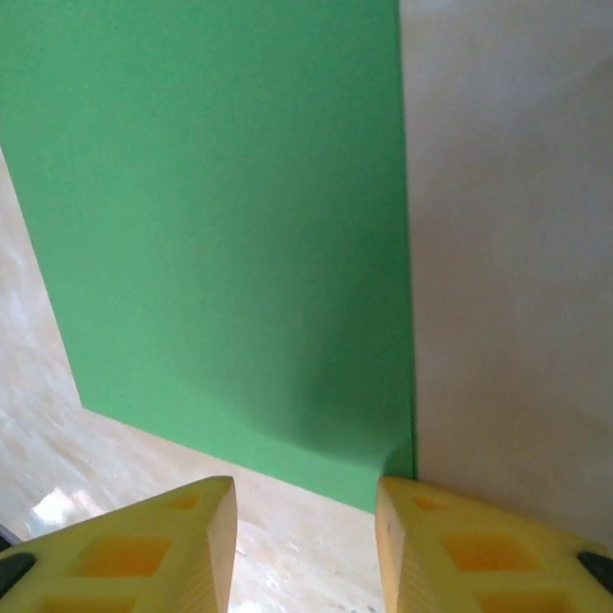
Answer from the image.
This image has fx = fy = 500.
Q: sideways move needed to align with the green paper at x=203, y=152? [mm]
A: Left 17 mm
Q: remaining TCP advance to the green paper? [mm]
A: 16 mm
Q: End effector frame, image vertical: up or down toward the green paper?
A: Up
